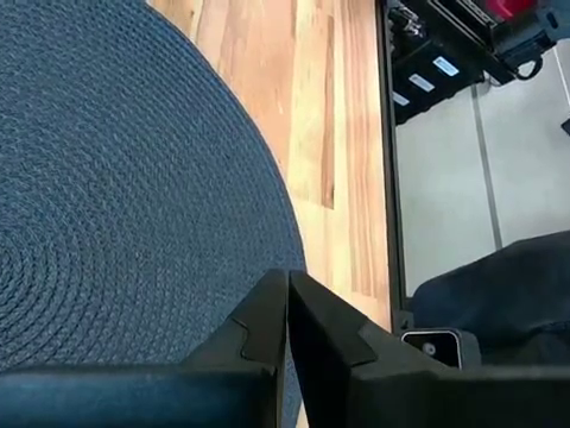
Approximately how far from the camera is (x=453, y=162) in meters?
2.260

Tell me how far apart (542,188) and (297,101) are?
3161 millimetres

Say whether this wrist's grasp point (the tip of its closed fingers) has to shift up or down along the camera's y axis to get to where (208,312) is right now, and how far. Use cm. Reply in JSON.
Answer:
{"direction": "down", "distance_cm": 3.6}

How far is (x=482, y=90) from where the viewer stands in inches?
111.17

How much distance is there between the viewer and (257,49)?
12.25 inches

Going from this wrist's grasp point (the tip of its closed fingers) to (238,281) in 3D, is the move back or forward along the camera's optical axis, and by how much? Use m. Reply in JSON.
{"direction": "forward", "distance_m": 0.126}

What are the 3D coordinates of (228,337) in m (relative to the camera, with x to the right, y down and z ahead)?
(-0.010, 0.021, 0.065)

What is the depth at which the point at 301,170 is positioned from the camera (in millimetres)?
300

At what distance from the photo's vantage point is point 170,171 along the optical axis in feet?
0.752

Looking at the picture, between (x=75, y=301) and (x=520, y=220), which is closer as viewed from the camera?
(x=75, y=301)

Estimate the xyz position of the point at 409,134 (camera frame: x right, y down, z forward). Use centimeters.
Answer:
(64.1, -41.2, 207.0)

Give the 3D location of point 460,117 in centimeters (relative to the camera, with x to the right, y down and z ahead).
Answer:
(108.1, -60.1, 248.8)

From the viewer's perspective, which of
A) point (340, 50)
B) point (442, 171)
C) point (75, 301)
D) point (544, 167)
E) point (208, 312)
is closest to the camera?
point (75, 301)

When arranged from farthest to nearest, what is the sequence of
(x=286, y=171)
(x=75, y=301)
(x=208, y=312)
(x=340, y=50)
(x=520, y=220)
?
(x=520, y=220) > (x=340, y=50) > (x=286, y=171) > (x=208, y=312) > (x=75, y=301)

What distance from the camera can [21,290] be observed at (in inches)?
6.50

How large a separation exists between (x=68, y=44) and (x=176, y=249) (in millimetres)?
135

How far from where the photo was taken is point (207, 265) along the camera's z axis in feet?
0.741

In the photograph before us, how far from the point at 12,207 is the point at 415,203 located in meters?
1.901

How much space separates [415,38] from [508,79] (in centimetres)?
17.2

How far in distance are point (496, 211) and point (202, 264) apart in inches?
99.99

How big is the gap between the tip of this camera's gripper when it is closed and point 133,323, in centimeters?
11.9

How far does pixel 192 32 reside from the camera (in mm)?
276

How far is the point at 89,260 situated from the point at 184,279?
52 millimetres

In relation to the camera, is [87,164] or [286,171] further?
[286,171]

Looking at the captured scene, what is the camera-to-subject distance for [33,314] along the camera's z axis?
0.542 ft

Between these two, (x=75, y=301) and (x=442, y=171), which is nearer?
(x=75, y=301)

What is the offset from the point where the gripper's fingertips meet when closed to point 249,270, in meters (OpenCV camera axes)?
(-0.023, 0.016, 0.134)
